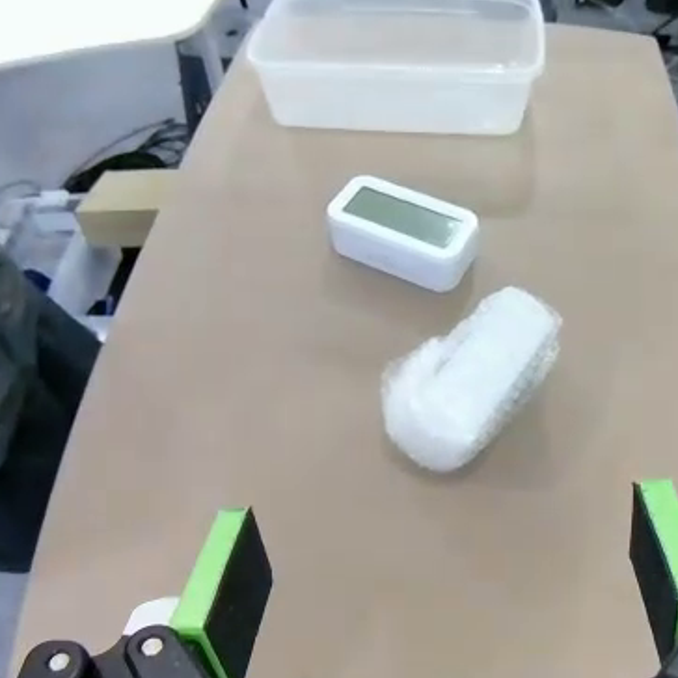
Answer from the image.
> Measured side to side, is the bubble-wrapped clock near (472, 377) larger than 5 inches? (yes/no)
No
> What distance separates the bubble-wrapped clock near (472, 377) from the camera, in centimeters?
It's about 47.8 centimeters away.
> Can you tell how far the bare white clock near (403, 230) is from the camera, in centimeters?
Roughly 60.8 centimeters.
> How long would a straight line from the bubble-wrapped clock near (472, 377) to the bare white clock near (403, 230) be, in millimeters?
It comes to 187 millimeters.
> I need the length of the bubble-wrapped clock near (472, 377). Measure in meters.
around 0.160 meters
